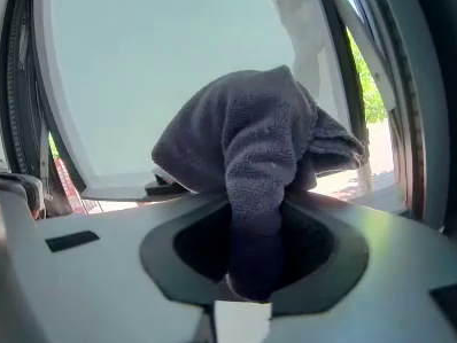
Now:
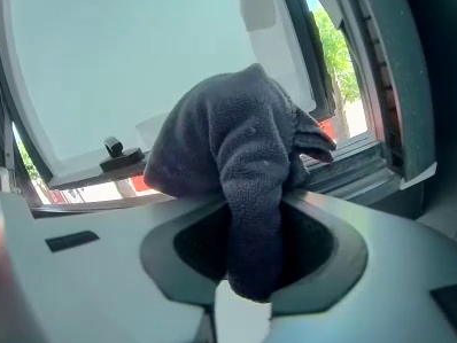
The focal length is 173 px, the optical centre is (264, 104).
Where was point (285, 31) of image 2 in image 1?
[334, 91]
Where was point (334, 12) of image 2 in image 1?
[387, 98]
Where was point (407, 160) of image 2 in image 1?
[426, 224]
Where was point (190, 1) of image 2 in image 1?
[247, 52]
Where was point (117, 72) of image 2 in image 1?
[171, 108]
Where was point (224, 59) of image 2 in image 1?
hidden
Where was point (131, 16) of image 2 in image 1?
[187, 57]
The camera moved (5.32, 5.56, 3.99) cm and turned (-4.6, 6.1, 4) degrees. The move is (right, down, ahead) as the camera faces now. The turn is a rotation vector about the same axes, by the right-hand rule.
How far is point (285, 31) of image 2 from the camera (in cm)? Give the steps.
Same point in image 1: (334, 91)
Lens distortion: small
Corrected for the turn = (334, 91) rotated by (4.6, -6.1, -4) degrees = (312, 74)
Disparity in y = 74 - 31 = 43 px
Pixels from centre = 74 - 104 = -30 px
Depth = (focal length × move down - pixels from centre × move ahead) / disparity = (173 × 5.56 - (-30) × 3.99) / 43 = (961.88 - (-119.7)) / 43 = 1081.58 / 43 = 25.2 cm
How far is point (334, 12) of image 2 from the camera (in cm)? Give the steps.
Same point in image 1: (387, 98)
Lens distortion: too large to triangulate
Estimated depth ≈ 14.3 cm
